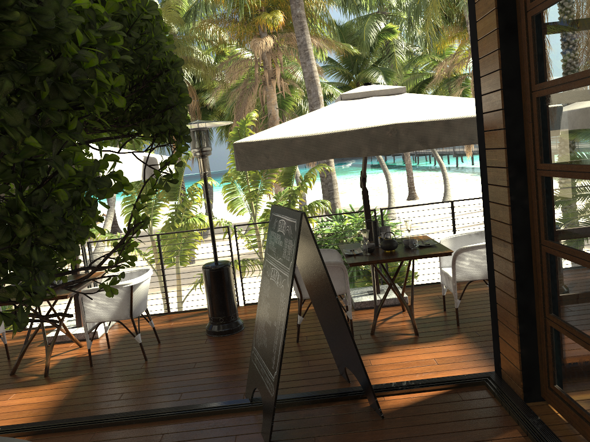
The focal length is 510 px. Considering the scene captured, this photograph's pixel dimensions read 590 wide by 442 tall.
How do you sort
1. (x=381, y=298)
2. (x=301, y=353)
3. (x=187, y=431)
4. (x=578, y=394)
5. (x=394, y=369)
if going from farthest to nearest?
1. (x=381, y=298)
2. (x=301, y=353)
3. (x=394, y=369)
4. (x=187, y=431)
5. (x=578, y=394)

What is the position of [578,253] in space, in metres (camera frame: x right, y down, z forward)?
(1.47, 0.22, 2.65)

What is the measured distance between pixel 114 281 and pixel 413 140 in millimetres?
2877

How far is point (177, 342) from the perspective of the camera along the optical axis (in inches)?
202

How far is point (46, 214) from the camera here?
612 mm

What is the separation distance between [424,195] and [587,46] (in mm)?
37373

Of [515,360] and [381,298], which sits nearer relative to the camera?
[515,360]

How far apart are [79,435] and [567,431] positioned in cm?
310

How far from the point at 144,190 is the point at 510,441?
31.6ft

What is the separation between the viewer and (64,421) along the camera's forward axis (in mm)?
3654

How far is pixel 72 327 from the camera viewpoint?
5773 millimetres

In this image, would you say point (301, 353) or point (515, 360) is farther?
point (301, 353)

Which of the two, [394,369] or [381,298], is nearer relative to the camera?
[394,369]

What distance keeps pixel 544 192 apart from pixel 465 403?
4.78 ft

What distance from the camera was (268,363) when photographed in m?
3.30

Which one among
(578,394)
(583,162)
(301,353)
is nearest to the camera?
(583,162)

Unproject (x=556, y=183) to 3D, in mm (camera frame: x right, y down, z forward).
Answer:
(1440, -154, 2815)

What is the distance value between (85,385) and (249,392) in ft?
5.23

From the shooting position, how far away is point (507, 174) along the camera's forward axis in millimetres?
3103

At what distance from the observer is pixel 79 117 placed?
63 centimetres

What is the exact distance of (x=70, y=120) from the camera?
63cm

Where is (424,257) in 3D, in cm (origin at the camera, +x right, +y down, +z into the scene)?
(113, 40, 446)

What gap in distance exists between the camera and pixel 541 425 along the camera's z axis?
2.95 meters
